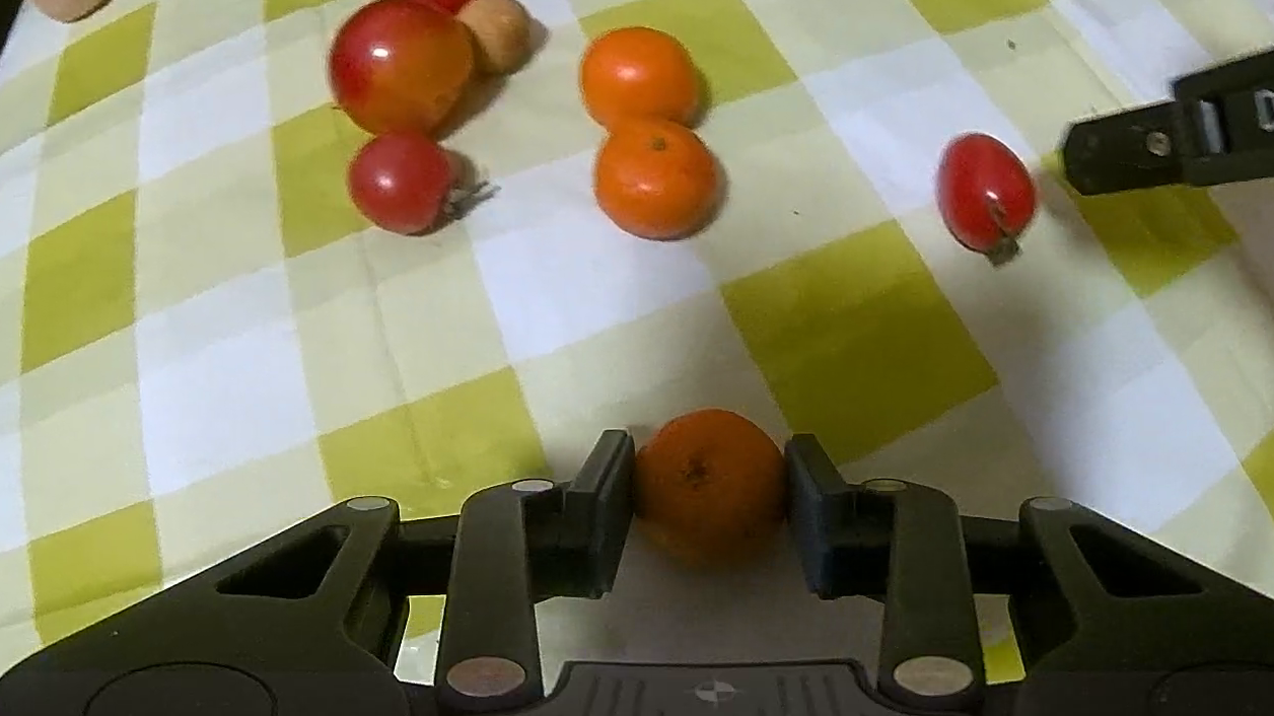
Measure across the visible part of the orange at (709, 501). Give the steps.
Physical size ≈ 3.1 cm
Opposite edges: (709, 409), (709, 565)
Apparent size = 565 - 409 = 156 px
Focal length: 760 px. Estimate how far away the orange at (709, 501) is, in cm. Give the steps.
Distance from the camera = focal length × physical size / apparent size = 760 × 3.1 / 156 = 15.1 cm
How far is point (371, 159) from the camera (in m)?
0.187
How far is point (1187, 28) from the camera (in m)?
0.256
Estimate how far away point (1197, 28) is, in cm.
25.6
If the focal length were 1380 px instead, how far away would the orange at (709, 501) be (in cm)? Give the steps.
Distance from the camera = focal length × physical size / apparent size = 1380 × 3.1 / 156 = 27.4 cm
